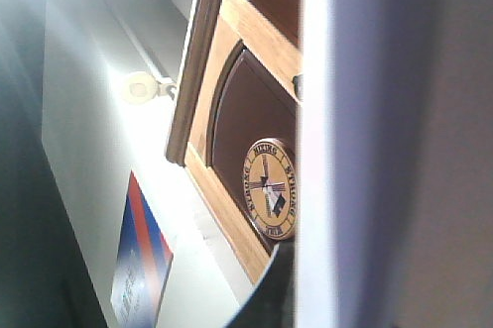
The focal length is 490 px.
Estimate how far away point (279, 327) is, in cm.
8.0
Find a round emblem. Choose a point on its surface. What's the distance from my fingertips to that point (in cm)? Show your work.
Where the fingertips would meet: at (305, 274), depth ≈ 12.0 cm
Round emblem: at (272, 188), depth ≈ 74.0 cm
Forward = object depth - fingertip depth = 74.0 - 12.0 = 62.0 cm
Right of the fingertips ≈ -5.0 cm
Down from the fingertips ≈ 2.6 cm
Total distance = sqrt(forward^2 + right^2 + down^2) = sqrt(62.0^2 + (-5.0)^2 + 2.6^2) = 62.3 cm
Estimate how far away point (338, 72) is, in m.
0.068
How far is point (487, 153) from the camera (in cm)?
31.4
